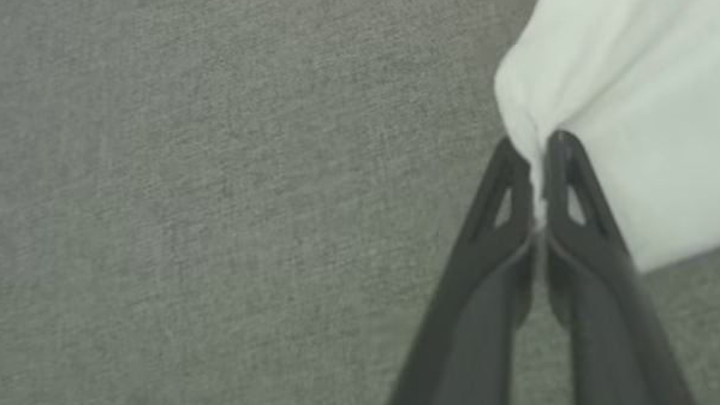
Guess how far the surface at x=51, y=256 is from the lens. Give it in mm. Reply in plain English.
From the lens, the surface at x=51, y=256 is about 198 mm away.
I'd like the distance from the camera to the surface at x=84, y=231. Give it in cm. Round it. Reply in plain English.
The range from the camera to the surface at x=84, y=231 is 20 cm.
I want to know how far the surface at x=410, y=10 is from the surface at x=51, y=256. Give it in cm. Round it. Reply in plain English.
Measured in 3D, the distance from the surface at x=410, y=10 to the surface at x=51, y=256 is 13 cm.
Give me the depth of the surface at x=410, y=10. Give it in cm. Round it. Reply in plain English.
The distance from the camera to the surface at x=410, y=10 is 17 cm.
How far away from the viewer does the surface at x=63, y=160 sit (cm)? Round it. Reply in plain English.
Looking through the camera, the surface at x=63, y=160 is about 21 cm away.
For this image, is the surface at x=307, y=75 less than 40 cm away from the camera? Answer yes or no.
yes
